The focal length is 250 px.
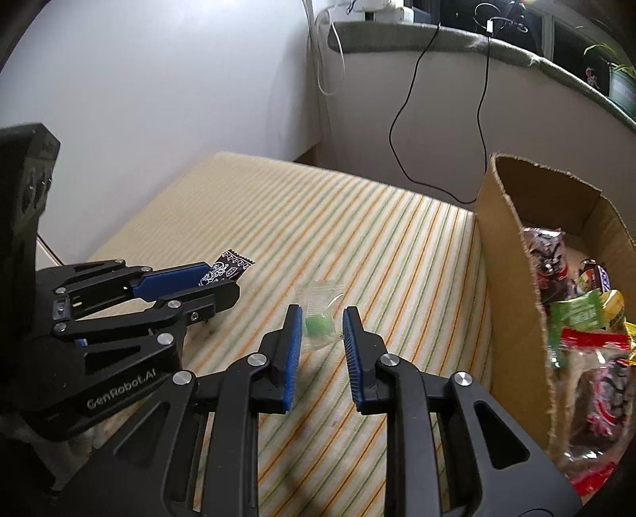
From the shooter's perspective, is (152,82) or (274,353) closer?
(274,353)

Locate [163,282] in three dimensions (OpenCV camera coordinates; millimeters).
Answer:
(-98, 19, 131)

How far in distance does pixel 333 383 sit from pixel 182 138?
0.371 meters

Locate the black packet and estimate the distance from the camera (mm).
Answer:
[227, 269], 153 mm

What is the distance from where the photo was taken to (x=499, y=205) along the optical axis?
128 mm

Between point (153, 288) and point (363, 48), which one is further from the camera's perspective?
point (363, 48)

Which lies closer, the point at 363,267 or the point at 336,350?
the point at 336,350

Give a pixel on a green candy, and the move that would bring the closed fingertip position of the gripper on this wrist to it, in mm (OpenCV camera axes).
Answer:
(318, 322), offset (-2, 0, -8)

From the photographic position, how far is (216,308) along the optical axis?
13.4 cm

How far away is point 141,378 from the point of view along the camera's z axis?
0.199 feet

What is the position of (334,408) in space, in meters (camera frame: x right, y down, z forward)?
(0.008, 0.084, 0.113)

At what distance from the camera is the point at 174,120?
0.274 m

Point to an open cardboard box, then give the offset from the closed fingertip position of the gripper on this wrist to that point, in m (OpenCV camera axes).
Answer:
[509,255], offset (0.111, -0.034, -0.016)

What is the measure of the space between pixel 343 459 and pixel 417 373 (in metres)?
0.073

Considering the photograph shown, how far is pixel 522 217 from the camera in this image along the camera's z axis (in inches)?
6.99

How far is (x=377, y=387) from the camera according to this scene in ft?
0.230

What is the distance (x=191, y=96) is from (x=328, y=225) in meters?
0.301

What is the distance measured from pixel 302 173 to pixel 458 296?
0.198 m

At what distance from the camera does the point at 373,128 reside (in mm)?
485

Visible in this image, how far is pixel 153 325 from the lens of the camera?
0.086 metres
